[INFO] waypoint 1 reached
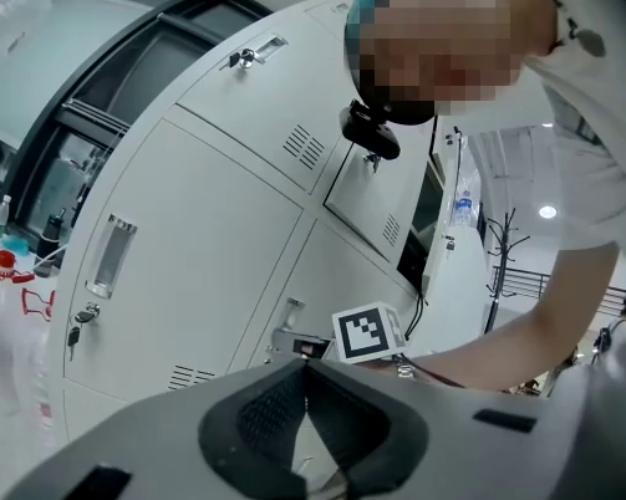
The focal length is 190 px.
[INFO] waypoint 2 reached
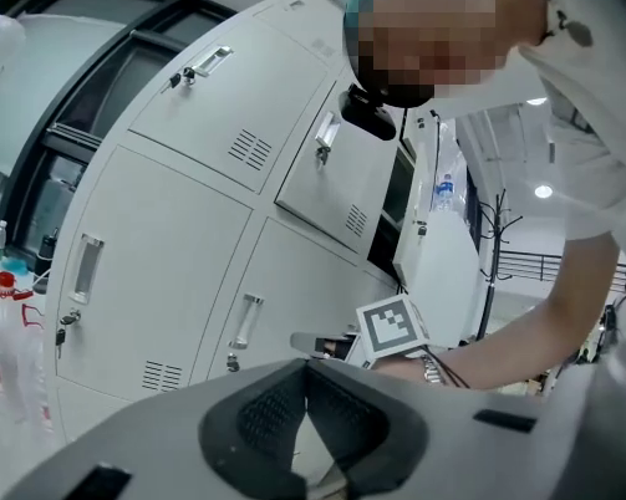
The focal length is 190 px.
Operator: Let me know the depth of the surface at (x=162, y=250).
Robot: 0.243 m.
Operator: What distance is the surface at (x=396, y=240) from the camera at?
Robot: 0.670 m.
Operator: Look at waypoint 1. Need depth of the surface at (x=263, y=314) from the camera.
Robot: 0.290 m.
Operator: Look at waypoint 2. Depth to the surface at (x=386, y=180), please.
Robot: 0.541 m.
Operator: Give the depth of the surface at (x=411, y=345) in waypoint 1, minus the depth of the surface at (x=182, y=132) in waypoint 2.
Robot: 0.356 m.
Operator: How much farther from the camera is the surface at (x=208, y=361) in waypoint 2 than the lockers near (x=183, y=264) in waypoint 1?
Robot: 0.058 m.
